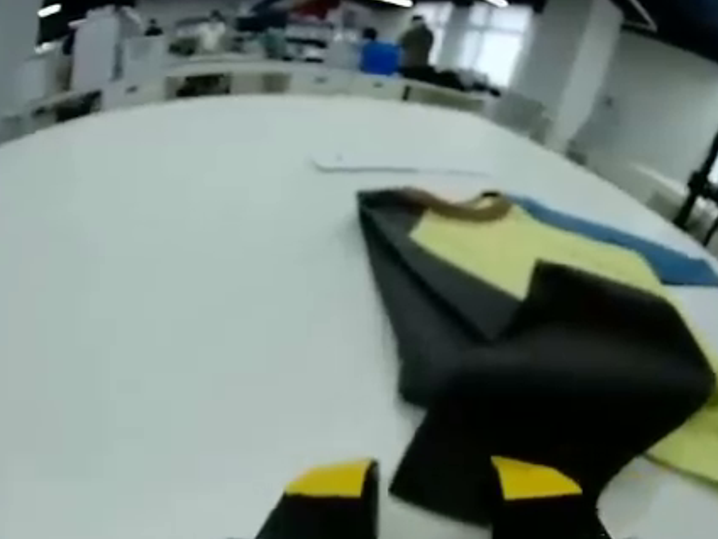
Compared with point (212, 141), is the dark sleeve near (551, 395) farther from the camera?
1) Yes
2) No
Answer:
2) No
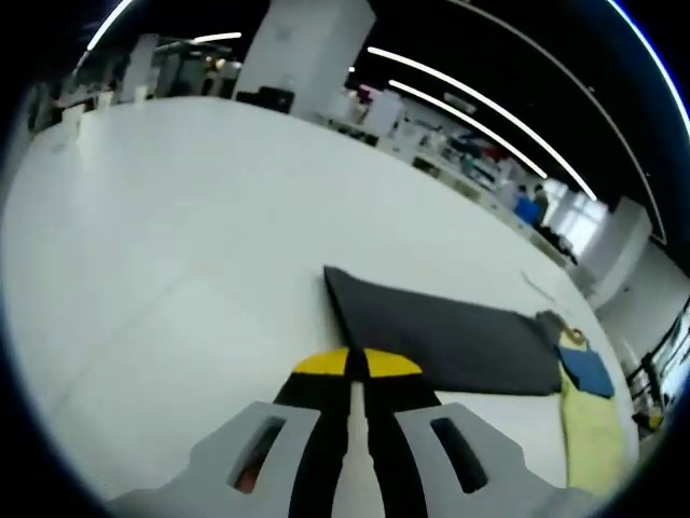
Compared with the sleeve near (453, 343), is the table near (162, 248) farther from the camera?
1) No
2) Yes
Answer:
1) No
